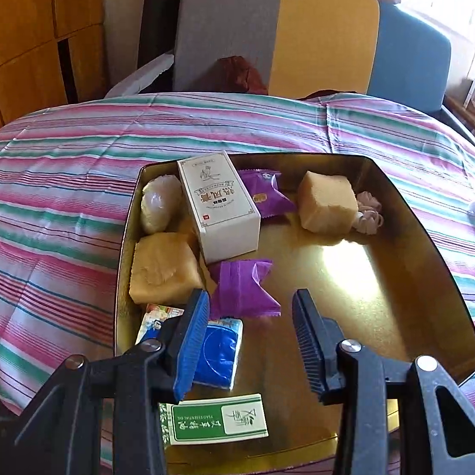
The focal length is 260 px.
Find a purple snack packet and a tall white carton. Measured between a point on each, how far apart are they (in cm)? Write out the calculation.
Purple snack packet: pixel (244, 287), depth ≈ 18.8 cm
Tall white carton: pixel (219, 206), depth ≈ 21.6 cm
Offset across the image ≈ 6.5 cm
Depth offset = 21.6 - 18.8 = 2.8 cm
Straight-line distance = √(offset across the image² + depth offset²) = √(6.5² + 2.8²) = 7.1 cm
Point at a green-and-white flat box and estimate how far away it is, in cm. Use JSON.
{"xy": [217, 419], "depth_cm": 13.0}
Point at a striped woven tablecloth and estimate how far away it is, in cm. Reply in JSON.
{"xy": [43, 200], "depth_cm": 28.4}
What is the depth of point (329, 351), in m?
0.07
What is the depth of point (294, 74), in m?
0.84
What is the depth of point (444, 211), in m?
0.34
